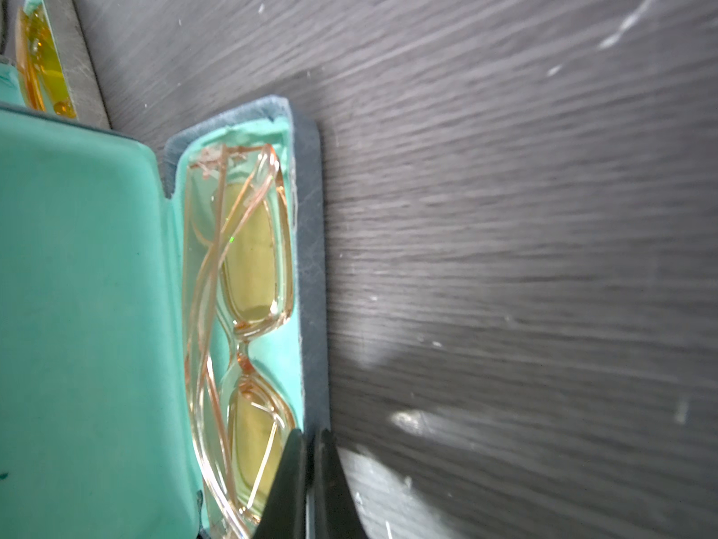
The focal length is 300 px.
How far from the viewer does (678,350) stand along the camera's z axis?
61 millimetres

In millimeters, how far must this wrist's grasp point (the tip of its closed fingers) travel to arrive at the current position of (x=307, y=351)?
28

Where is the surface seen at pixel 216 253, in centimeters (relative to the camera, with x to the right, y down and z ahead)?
(-5.4, -0.6, 10.7)

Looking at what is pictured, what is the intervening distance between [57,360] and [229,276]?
6.0 centimetres

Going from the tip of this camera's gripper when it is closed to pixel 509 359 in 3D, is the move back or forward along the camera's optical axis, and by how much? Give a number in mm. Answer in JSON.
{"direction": "back", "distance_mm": 19}

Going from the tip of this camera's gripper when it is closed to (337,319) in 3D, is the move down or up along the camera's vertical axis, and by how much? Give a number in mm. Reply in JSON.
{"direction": "up", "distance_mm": 36}

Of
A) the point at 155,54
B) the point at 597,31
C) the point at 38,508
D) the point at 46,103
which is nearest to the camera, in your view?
the point at 597,31

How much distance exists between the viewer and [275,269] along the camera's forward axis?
0.321ft

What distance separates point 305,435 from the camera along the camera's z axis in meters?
0.089

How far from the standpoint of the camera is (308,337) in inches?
3.63

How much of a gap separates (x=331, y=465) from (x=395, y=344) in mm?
34

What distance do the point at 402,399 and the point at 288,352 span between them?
0.039m

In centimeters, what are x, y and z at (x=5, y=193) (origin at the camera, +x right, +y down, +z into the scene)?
(-10.4, -2.1, 7.6)

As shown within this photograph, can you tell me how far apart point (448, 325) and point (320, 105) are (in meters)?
0.070

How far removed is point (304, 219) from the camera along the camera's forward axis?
0.288 ft

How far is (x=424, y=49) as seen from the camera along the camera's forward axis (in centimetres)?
7.6

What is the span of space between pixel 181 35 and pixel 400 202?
0.126m

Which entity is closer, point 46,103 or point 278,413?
point 278,413

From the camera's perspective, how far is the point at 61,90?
0.171 metres

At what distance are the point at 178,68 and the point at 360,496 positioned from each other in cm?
17.9

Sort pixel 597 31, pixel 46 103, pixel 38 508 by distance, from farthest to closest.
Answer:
pixel 46 103, pixel 38 508, pixel 597 31

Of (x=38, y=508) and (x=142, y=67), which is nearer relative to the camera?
(x=38, y=508)

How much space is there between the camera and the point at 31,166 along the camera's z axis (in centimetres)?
8.1

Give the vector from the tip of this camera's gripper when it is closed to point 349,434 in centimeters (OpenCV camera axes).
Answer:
(0.8, 0.1, 0.8)

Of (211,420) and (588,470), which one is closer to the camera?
(588,470)

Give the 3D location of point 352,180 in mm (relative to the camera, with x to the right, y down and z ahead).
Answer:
(-2, -24, 89)

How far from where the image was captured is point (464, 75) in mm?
72
